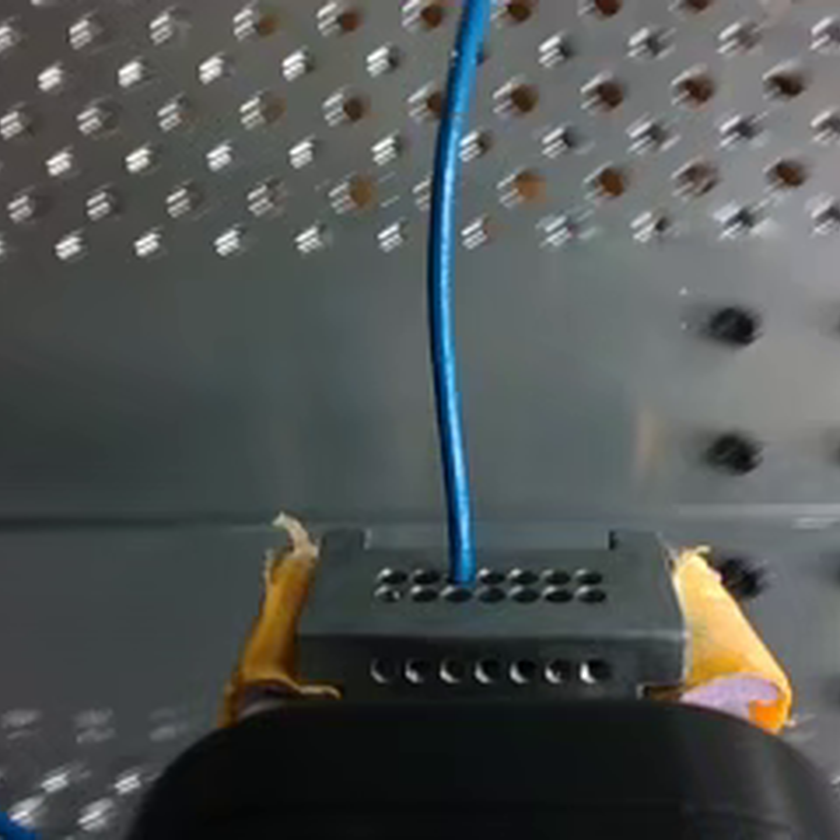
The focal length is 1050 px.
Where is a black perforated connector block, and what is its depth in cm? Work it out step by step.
Location: (565, 628)
Edges: (302, 616), (680, 616)
Span in the image = 680 − 302 = 378 px
True span ≈ 4.0 cm
Depth = focal length × true span ÷ span in the image = 1050 × 4.0 ÷ 378 = 11.1 cm
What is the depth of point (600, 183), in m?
0.244
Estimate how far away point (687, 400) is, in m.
0.248
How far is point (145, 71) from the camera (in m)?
0.250
